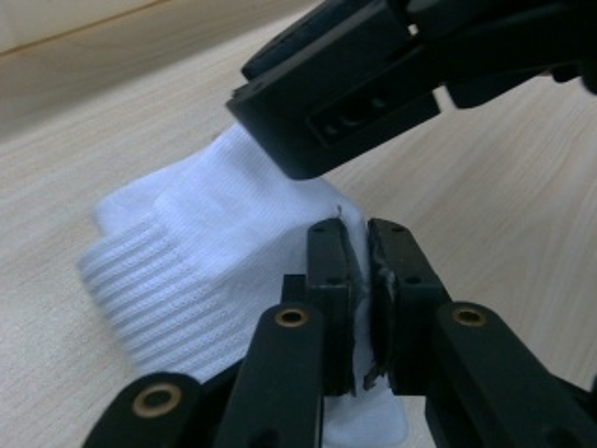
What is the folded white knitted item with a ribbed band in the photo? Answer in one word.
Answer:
Sock
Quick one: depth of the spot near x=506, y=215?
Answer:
The camera is separated from the spot near x=506, y=215 by 7.5 inches.
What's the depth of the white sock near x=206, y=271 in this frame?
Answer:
The white sock near x=206, y=271 appears at a camera distance of 3.4 inches.
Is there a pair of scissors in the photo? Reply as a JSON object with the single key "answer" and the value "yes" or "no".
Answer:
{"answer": "no"}
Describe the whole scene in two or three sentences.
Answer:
A folded white sock with a ribbed cuff lies on a pale surface with a wood-grain pattern. Black gripper fingers with brass-coloured rings at their joints reach in from below and pinch the fabric, while another black mechanical part extends in from the upper right.
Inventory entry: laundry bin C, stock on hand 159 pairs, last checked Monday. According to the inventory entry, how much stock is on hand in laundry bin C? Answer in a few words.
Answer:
159 pairs
